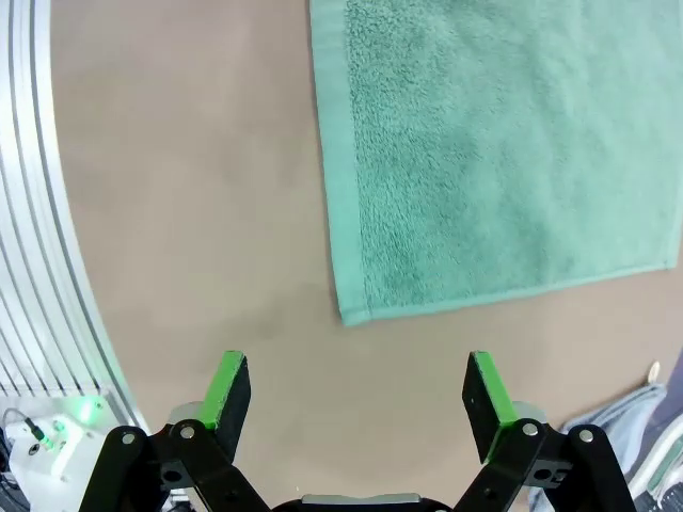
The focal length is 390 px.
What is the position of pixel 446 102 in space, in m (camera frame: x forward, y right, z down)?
(0.198, 0.057, -0.090)

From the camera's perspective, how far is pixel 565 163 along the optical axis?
224mm

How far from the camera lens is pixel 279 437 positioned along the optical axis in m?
0.270

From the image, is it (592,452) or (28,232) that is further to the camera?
(28,232)

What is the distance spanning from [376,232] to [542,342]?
0.175m

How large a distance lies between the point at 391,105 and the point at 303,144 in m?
0.052

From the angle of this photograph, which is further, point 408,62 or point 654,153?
point 654,153

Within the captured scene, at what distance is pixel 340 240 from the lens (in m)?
0.219

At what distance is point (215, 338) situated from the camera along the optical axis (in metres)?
0.229

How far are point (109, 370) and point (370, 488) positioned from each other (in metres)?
0.316

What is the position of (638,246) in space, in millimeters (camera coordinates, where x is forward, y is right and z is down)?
(265, 254, -16)

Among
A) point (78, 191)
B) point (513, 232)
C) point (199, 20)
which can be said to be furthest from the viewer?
point (513, 232)

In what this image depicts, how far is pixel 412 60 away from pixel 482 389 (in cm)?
16.7

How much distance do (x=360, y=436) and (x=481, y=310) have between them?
13.4 centimetres

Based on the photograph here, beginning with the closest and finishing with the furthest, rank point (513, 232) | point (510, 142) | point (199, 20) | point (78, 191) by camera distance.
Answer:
point (199, 20)
point (78, 191)
point (510, 142)
point (513, 232)

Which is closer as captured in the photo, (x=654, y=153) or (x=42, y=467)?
(x=654, y=153)

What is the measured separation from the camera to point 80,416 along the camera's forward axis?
0.382 metres

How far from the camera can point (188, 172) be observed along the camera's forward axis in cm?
19.0

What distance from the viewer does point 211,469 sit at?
0.256 ft

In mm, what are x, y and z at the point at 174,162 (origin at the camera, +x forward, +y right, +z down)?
(186, -90, -54)

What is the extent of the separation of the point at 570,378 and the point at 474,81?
27.5 cm

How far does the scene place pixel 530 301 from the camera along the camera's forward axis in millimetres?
262

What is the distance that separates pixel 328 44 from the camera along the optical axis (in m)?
0.177
